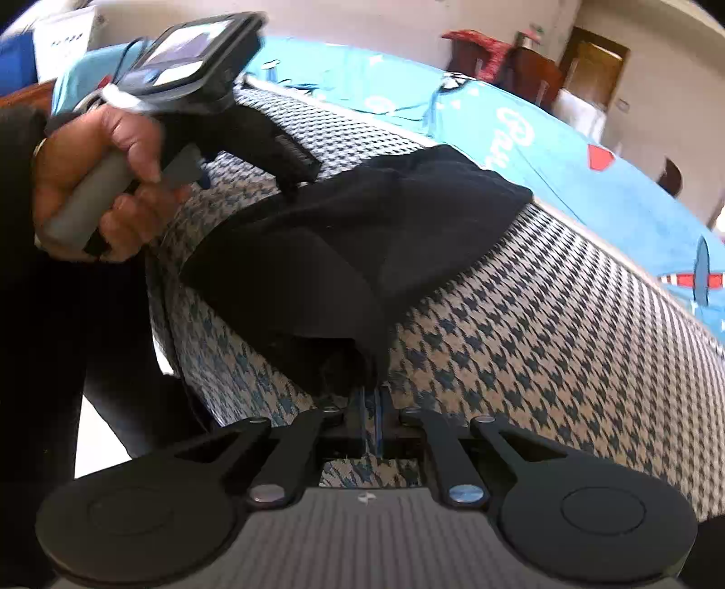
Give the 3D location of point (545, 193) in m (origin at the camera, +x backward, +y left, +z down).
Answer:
(-0.545, -0.340, -0.226)

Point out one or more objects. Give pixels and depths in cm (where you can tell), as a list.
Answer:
- doorway [593,67]
- black garment [353,234]
- houndstooth mat [543,326]: 29.0 cm

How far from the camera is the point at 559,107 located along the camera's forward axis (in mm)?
1497

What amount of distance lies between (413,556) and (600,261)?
0.546 metres

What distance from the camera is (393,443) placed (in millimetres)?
86

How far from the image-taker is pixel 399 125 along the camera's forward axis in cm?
65.2

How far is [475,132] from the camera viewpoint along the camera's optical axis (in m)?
0.579

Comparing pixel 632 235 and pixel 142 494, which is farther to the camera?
pixel 632 235

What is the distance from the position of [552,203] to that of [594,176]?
0.105 metres

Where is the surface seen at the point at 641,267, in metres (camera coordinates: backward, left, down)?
(-0.453, -0.497, -0.082)

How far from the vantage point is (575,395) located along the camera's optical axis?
228 millimetres

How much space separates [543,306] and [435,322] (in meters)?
0.134

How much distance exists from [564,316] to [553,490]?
30.9cm

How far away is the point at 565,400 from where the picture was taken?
0.737 feet

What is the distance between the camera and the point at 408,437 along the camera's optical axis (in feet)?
0.281

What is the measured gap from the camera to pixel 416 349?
250mm

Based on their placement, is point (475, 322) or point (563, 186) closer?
point (475, 322)

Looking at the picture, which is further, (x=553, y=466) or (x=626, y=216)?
(x=626, y=216)
